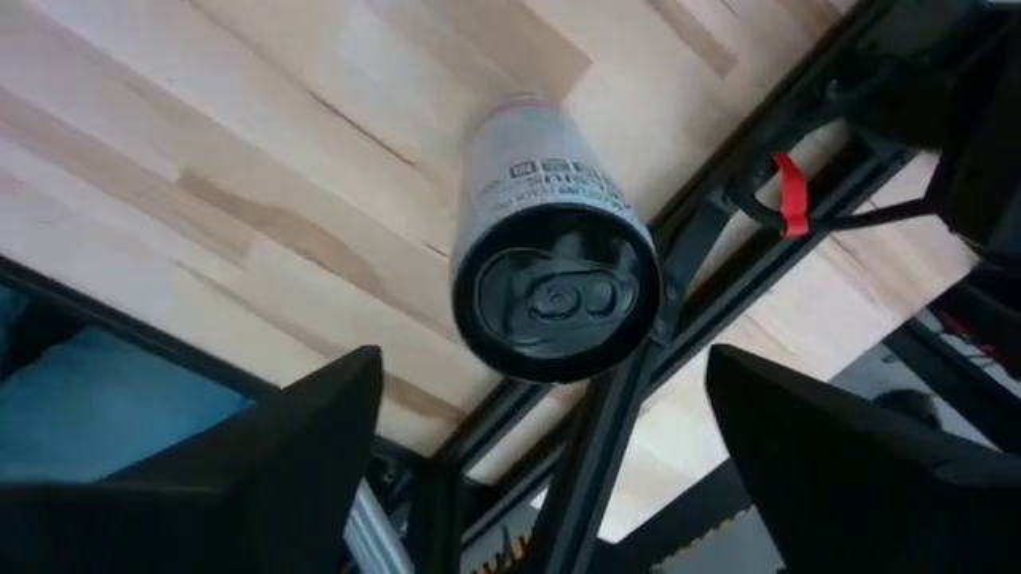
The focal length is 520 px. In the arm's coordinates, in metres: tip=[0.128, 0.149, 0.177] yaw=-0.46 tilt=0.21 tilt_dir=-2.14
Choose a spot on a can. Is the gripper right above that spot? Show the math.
Can: at (554, 263)
Spot straight below the gripper: (551, 295)
Offset right in the image ≈ 0.000 m
Offset up in the image ≈ 0.008 m
Image right, in the arm's axes = (cos(yaw), sin(yaw)) = (cos(-0.46), sin(-0.46)) = (0.896, -0.444)
Image up, in the arm's axes = (-sin(yaw), cos(yaw)) = (0.444, 0.896)
Move = offset right · image right + offset up · image up = 0.000 · (0.896, -0.444) + 0.008 · (0.444, 0.896) = (0.004, 0.007) m
Goal = tip + move = (0.128, 0.149) + (0.004, 0.007) = (0.132, 0.156) m
Distance to move = √(0.004² + 0.007²) = 0.008 m
Lined up (within 0.02 m)? 0.008 < 0.02, so yes
